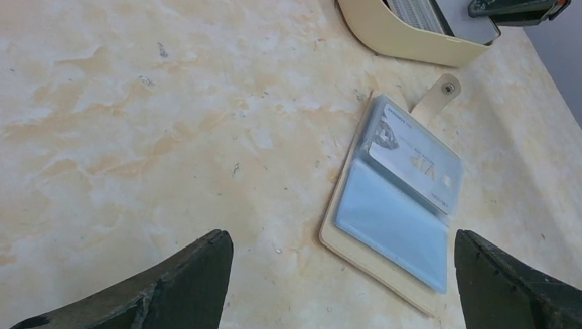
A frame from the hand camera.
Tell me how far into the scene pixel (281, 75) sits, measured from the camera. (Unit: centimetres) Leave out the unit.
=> 31
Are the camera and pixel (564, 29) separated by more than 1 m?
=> No.
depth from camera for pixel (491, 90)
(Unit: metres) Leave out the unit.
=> 0.49
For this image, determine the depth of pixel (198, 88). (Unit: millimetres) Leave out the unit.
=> 270
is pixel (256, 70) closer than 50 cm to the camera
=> Yes.
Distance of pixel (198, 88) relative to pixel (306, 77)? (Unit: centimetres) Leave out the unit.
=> 9
